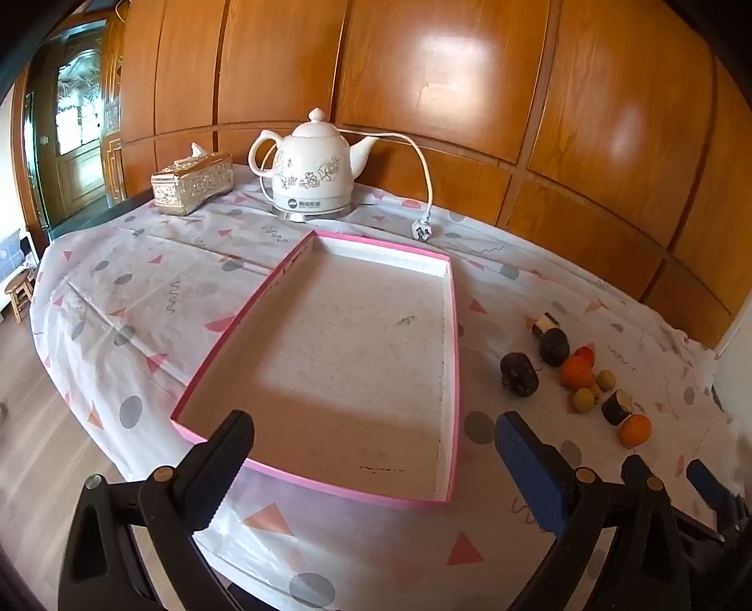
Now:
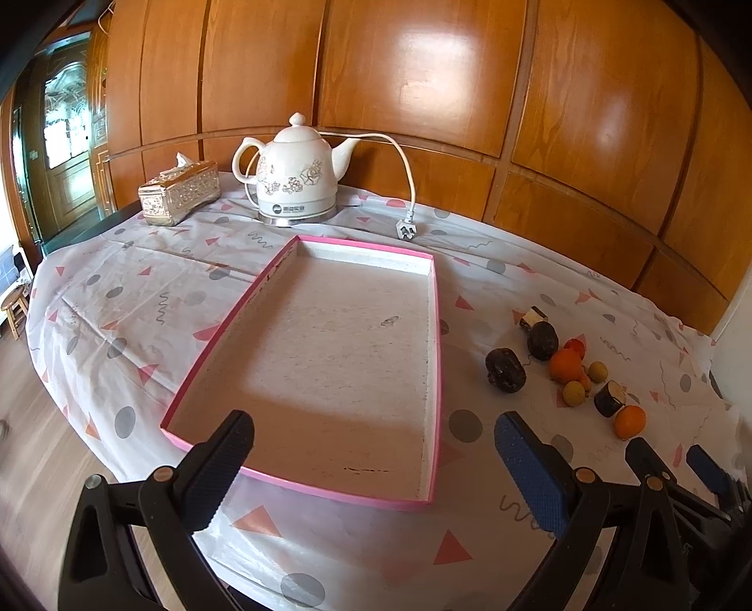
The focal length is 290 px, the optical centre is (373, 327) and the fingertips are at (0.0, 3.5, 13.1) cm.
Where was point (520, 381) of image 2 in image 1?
[533, 386]
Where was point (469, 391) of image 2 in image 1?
[482, 393]
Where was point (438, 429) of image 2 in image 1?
[456, 431]
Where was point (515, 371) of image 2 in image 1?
[529, 376]
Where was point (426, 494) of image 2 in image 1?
[444, 495]
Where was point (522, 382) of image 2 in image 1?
[535, 387]
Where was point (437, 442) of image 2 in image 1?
[456, 443]
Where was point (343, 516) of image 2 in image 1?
[356, 515]
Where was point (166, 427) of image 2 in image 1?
[176, 419]
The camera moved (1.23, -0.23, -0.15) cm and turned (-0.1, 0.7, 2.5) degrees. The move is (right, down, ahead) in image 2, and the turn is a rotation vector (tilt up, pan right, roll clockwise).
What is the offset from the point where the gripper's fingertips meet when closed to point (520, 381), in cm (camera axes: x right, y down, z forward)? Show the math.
Same point in image 1: (533, 386)
Lens distortion: too large to triangulate
Depth by eye ≈ 23.6 cm
Right of the camera ≈ 13.5 cm
Down from the camera ≈ 4.9 cm
From the fingertips = (right, down, depth) − fingertips = (13.5, 4.9, 23.6) − (0.0, 3.5, 13.1) = (13.5, 1.4, 10.5) cm
Between the fingers? no
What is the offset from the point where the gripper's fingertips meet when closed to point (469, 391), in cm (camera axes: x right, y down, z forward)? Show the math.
Same point in image 1: (482, 393)
Lens distortion: too large to triangulate
Depth by eye ≈ 24.5 cm
Right of the camera ≈ 8.6 cm
Down from the camera ≈ 5.7 cm
From the fingertips = (right, down, depth) − fingertips = (8.6, 5.7, 24.5) − (0.0, 3.5, 13.1) = (8.6, 2.2, 11.4) cm
Between the fingers? no
